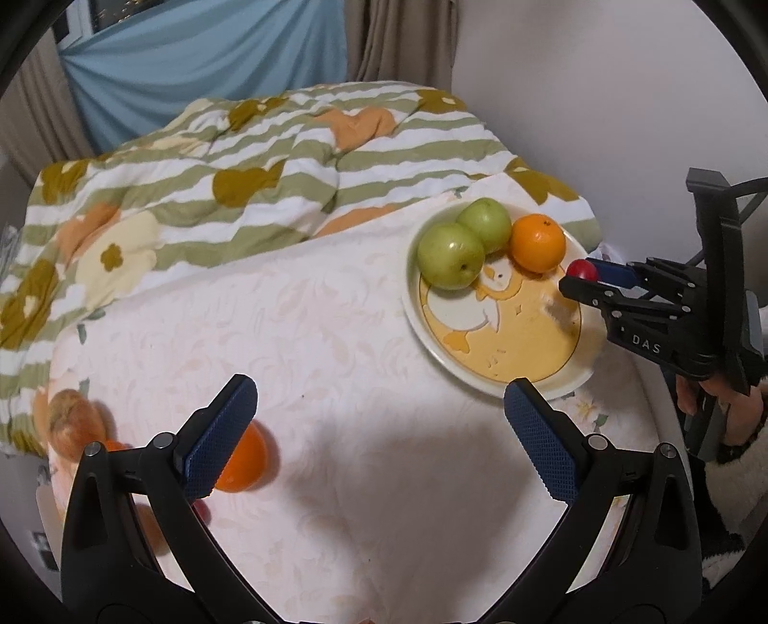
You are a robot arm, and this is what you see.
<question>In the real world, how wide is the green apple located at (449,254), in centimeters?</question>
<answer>5.5 cm</answer>
